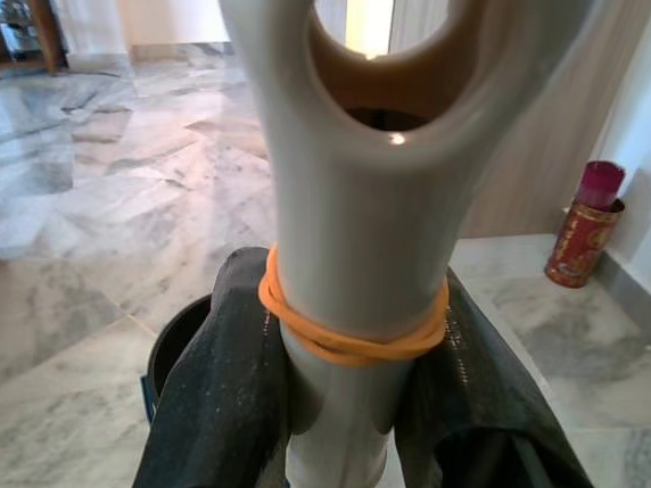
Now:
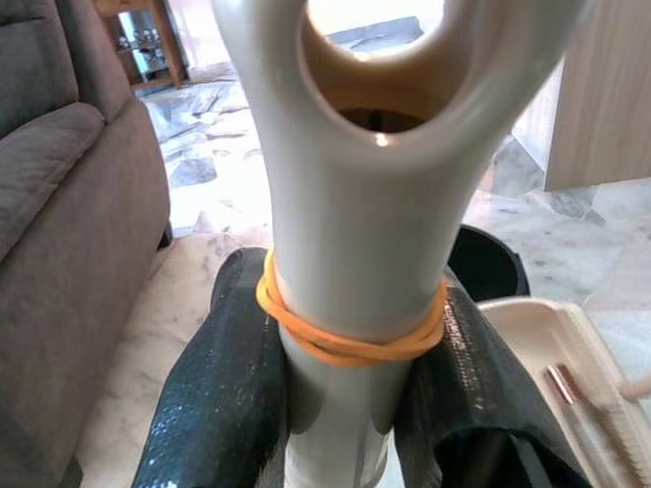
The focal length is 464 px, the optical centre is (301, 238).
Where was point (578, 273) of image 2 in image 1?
hidden
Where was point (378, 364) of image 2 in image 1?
on the gripper
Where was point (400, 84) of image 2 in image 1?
on the gripper
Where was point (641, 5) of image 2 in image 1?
hidden
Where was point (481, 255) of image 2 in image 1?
hidden
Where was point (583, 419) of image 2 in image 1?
out of view
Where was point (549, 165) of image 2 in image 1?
hidden
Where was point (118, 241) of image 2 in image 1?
out of view
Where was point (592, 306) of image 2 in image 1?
hidden
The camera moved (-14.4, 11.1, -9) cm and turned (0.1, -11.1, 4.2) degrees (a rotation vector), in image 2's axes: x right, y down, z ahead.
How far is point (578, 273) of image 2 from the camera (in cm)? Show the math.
Same point in image 1: hidden, so can't triangulate
Depth by eye ≈ 102.1 cm
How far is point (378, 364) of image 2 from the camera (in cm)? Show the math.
Same point in image 1: it moves with the camera, so can't triangulate
Depth by eye ≈ 6.2 cm
